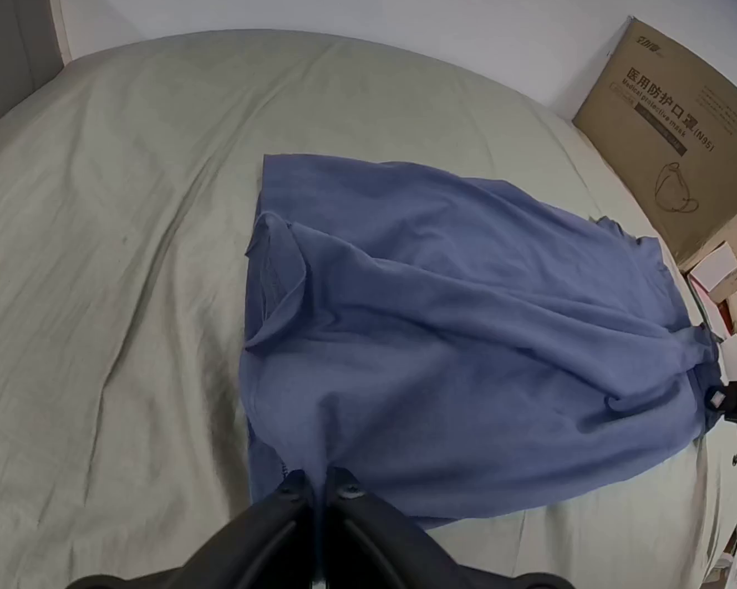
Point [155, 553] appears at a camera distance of 84 mm.
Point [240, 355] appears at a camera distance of 149 mm.
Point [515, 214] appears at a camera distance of 289 mm.
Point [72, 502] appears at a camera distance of 80 mm.
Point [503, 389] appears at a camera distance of 186 mm.
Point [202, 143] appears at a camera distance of 244 mm.
